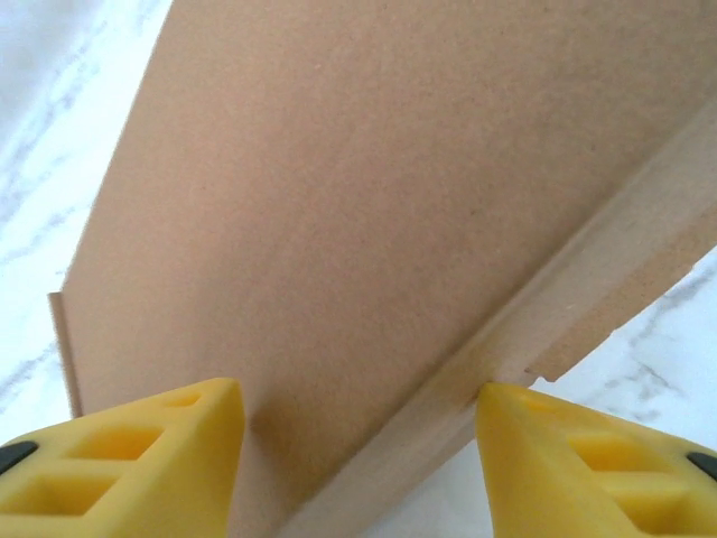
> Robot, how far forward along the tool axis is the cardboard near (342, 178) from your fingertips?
~0.8 inches
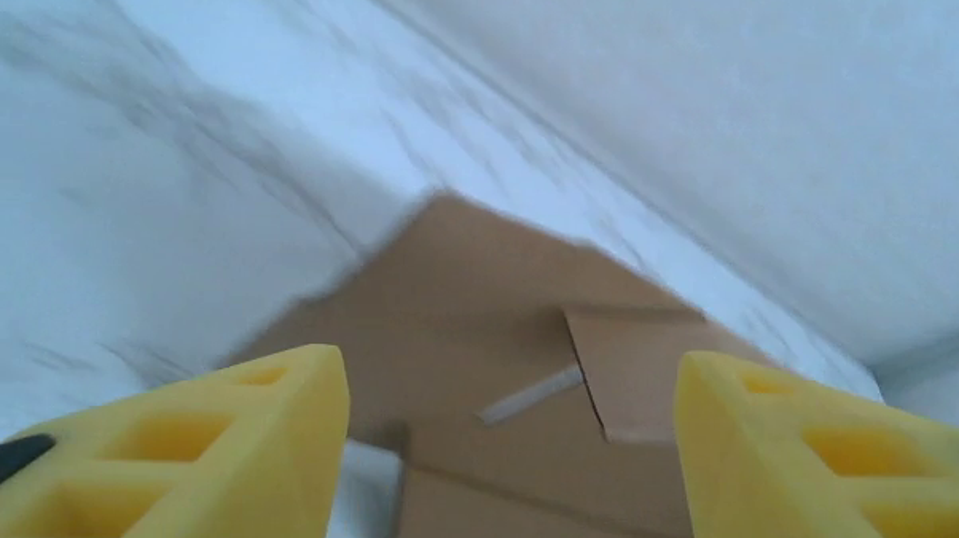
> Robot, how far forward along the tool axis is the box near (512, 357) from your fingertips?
~3.6 inches
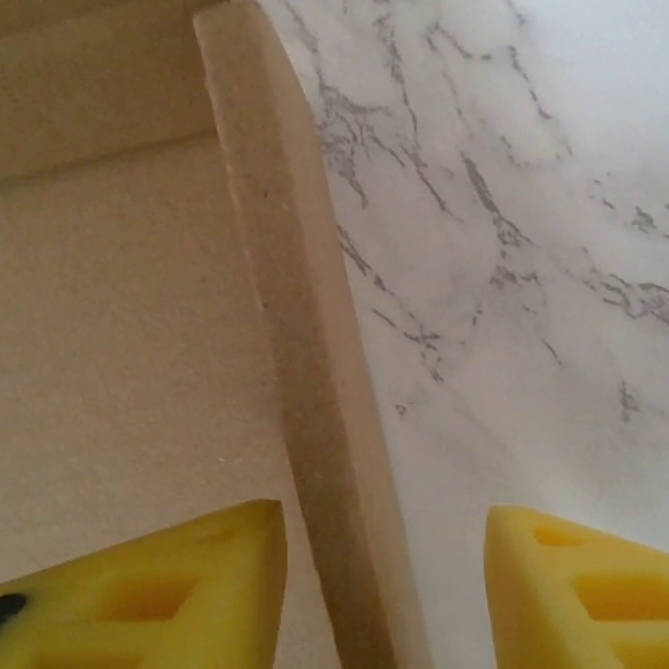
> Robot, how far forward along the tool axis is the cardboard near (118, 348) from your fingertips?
~1.5 inches
